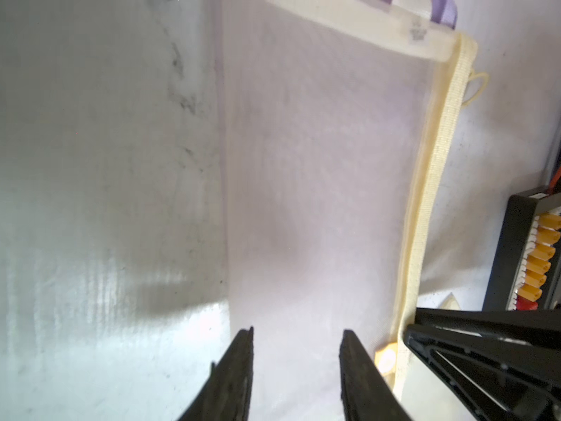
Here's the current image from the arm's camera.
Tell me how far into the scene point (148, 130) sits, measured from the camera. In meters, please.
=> 0.087 meters.
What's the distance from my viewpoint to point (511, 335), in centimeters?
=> 12.7 centimeters.
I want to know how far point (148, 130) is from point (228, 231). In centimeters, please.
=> 4.7 centimeters.
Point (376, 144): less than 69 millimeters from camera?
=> No.
